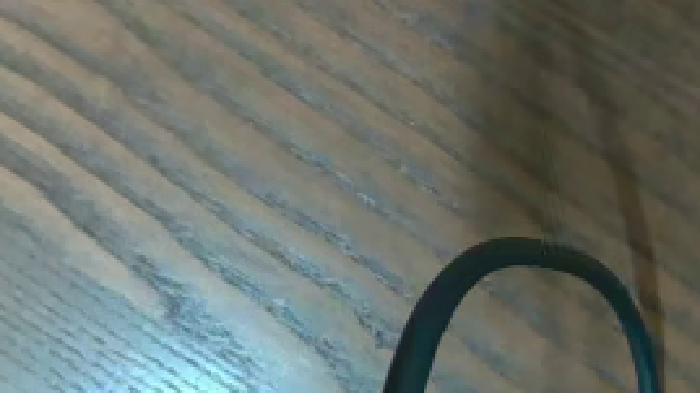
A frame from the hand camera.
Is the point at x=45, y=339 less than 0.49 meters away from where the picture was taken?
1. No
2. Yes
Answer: 2
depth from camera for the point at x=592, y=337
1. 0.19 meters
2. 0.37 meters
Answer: 1
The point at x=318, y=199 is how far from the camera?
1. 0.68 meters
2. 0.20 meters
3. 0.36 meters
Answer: 2
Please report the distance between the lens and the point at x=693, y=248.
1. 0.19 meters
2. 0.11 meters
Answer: 1
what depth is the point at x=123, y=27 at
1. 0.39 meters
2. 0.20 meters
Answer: 2
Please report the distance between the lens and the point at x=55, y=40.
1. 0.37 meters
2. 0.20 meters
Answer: 2
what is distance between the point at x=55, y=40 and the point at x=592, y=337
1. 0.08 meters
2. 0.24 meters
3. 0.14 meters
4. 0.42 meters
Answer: 3
